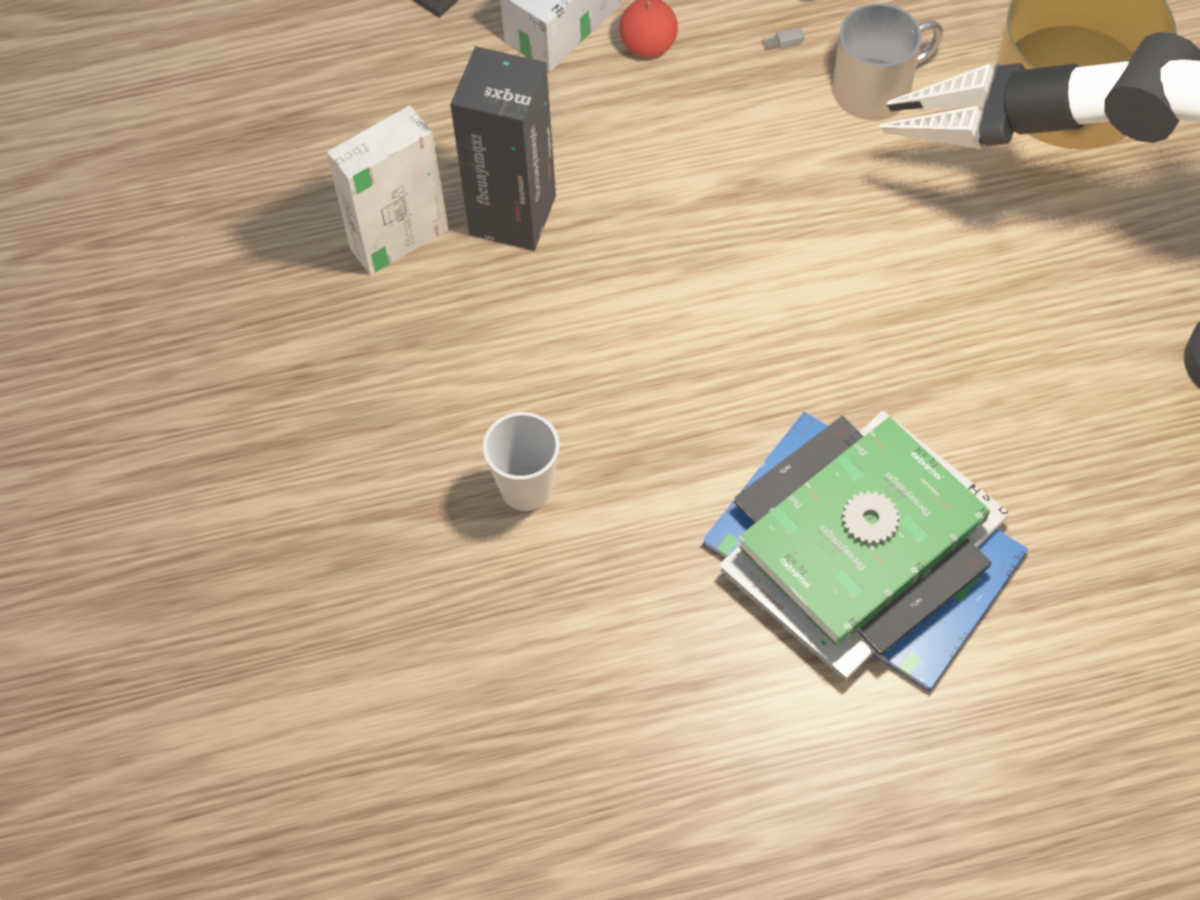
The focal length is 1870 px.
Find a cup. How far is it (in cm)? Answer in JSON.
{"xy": [522, 456], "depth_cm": 175.4}
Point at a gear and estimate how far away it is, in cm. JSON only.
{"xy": [864, 528], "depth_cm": 166.5}
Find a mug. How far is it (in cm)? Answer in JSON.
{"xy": [879, 44], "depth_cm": 196.9}
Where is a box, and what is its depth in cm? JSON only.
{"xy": [505, 147], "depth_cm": 174.5}
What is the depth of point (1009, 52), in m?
1.893
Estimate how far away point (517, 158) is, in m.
1.755
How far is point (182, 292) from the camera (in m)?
1.873
